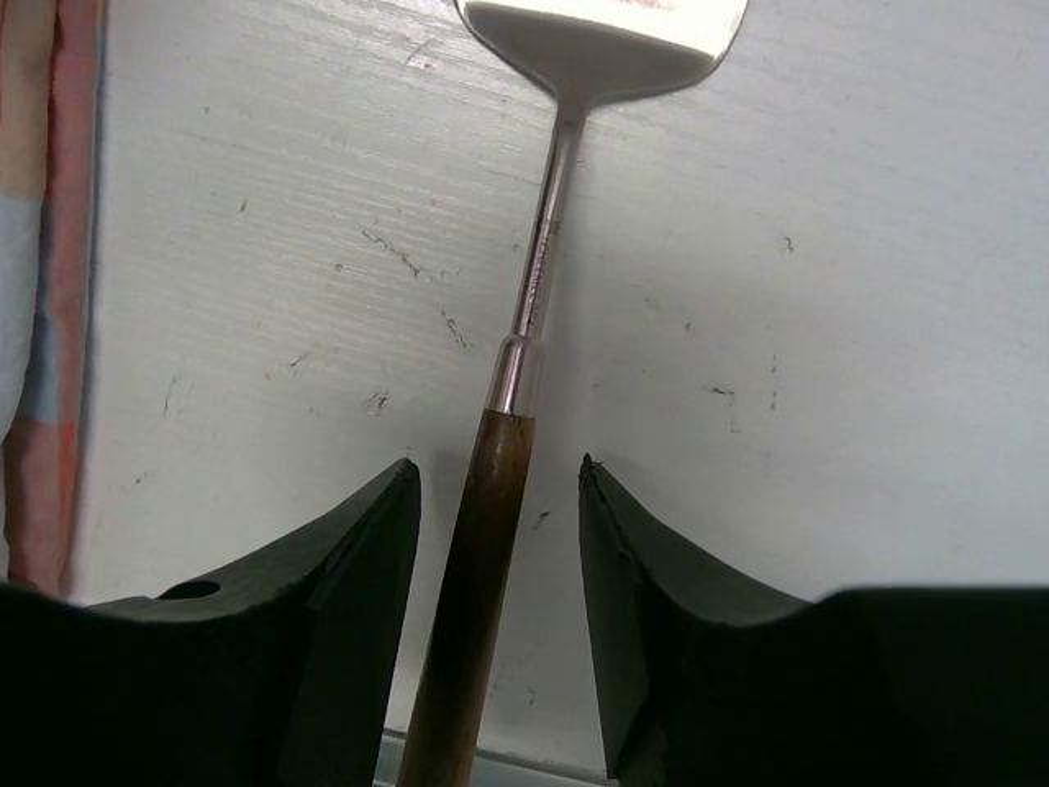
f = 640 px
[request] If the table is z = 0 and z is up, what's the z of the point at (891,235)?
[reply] roughly 0.0 centimetres
